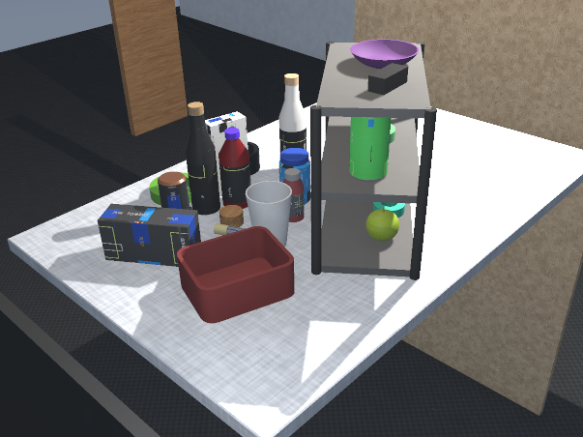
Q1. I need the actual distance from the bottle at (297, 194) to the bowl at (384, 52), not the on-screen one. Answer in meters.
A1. 0.31m

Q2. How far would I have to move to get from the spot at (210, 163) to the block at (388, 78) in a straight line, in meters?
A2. 0.42m

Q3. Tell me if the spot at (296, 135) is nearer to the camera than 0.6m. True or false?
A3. false

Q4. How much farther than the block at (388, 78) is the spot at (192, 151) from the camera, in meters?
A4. 0.24m

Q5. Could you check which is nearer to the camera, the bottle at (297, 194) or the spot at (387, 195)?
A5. the spot at (387, 195)

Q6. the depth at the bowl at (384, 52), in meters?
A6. 1.20m

